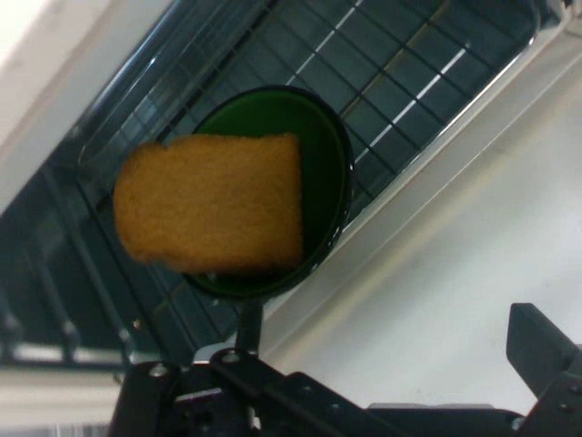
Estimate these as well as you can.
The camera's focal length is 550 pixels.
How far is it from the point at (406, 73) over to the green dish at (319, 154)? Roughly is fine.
11 centimetres.
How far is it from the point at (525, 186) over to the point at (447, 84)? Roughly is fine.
9 centimetres.
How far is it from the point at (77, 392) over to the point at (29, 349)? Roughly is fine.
4 centimetres.
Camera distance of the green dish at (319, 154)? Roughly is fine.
39 centimetres.
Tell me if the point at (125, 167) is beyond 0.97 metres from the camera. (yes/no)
No.
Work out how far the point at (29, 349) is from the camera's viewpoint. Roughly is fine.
35 centimetres.
